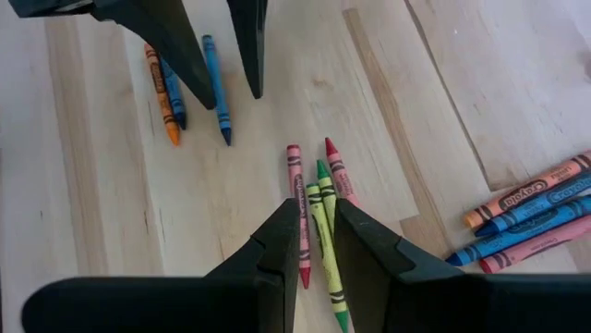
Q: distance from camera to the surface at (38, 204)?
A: It's roughly 9 inches from the lens.
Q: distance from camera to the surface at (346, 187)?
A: It's roughly 7 inches from the lens.
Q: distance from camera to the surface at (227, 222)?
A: It's roughly 8 inches from the lens.
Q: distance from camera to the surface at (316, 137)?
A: It's roughly 8 inches from the lens.
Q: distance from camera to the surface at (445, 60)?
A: It's roughly 8 inches from the lens.
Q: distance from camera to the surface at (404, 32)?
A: It's roughly 8 inches from the lens.
